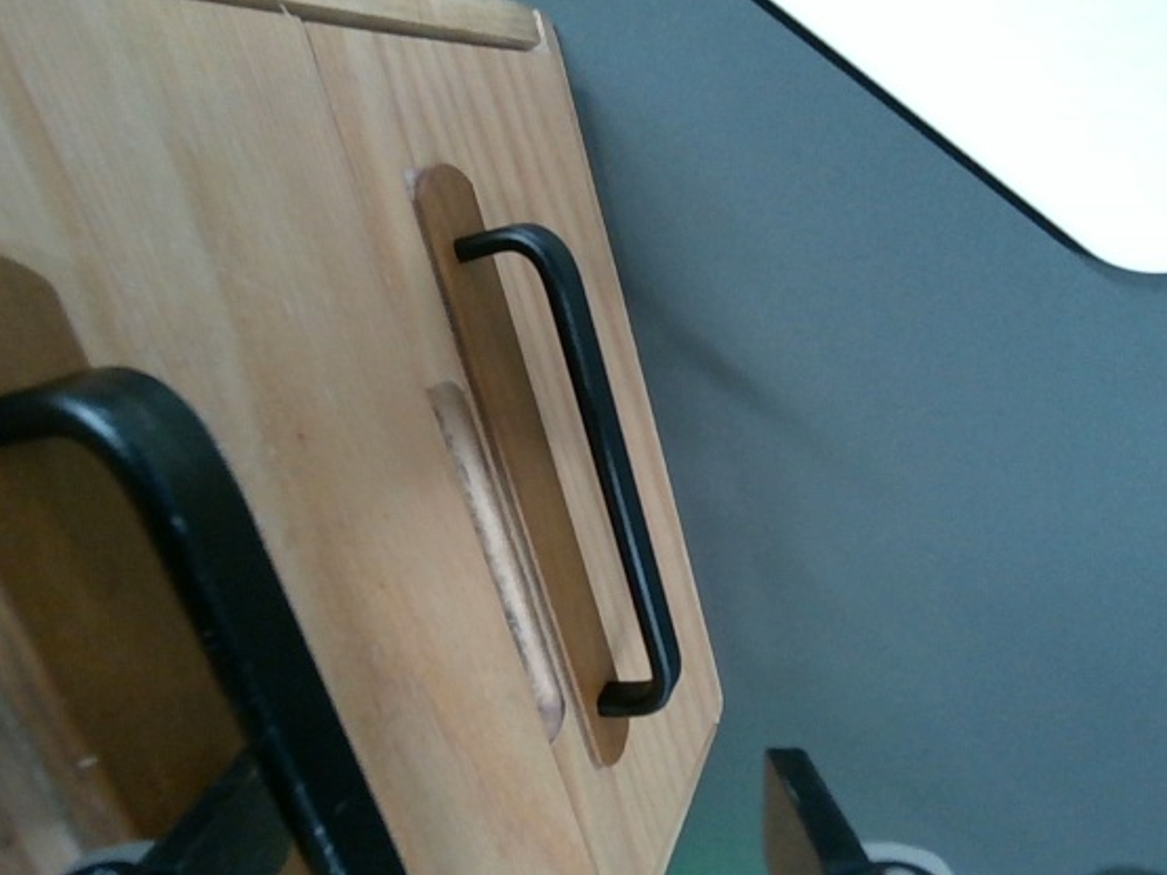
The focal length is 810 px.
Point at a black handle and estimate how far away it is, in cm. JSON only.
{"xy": [125, 415], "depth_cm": 10.9}
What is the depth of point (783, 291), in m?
0.337
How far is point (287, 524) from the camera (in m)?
0.168
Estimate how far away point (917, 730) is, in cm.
39.3
